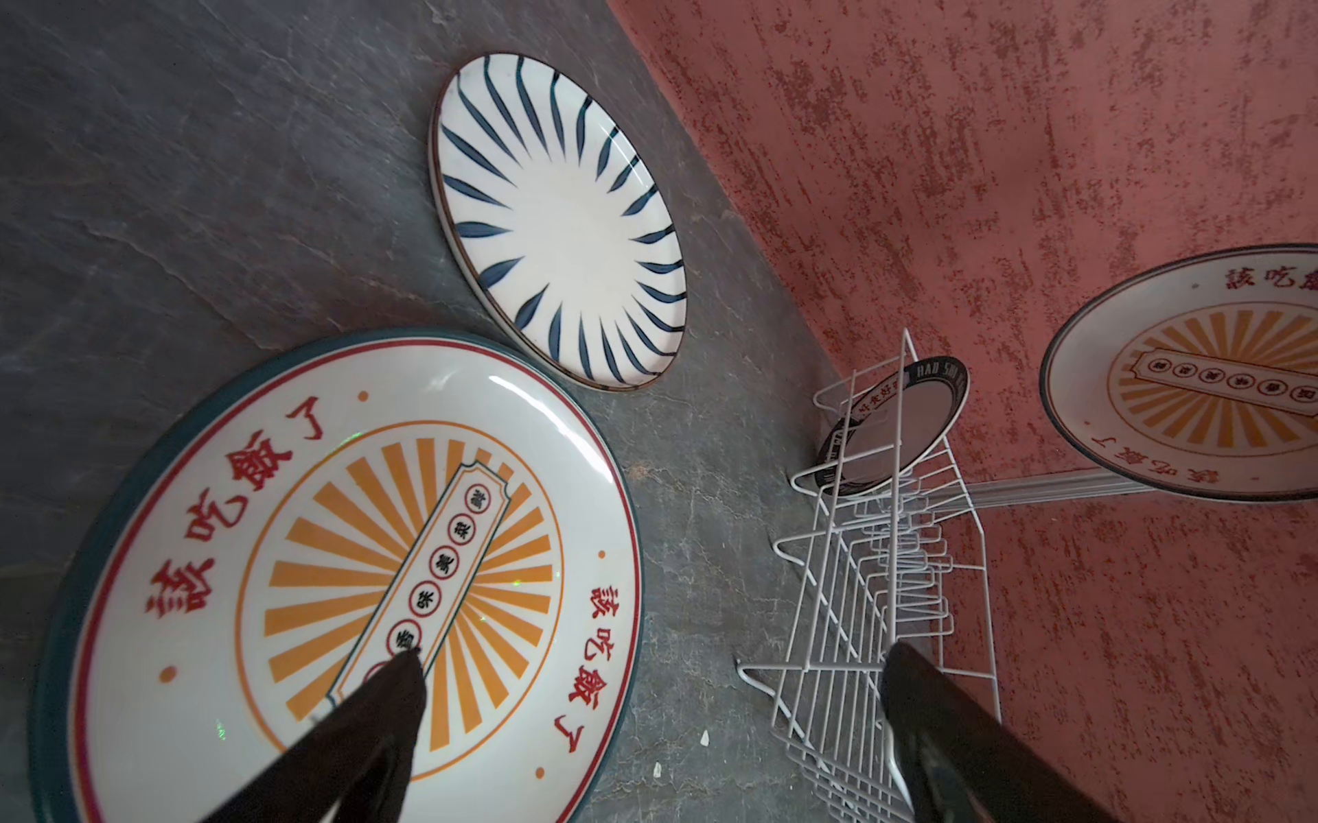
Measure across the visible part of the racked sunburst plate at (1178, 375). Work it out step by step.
True span ≈ 15.3 cm
Edges: (1179, 261), (1179, 492)
Apparent span = 492 − 261 = 231 px
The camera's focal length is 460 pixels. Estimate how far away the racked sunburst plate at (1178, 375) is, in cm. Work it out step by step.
Distance from the camera = focal length × true span / apparent span = 460 × 15.3 / 231 = 30.5 cm
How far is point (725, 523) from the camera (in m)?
0.377
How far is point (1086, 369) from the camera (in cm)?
36.1
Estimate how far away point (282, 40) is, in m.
0.197
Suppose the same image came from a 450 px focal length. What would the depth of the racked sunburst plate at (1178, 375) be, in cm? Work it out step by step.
Distance from the camera = focal length × true span / apparent span = 450 × 15.3 / 231 = 29.8 cm
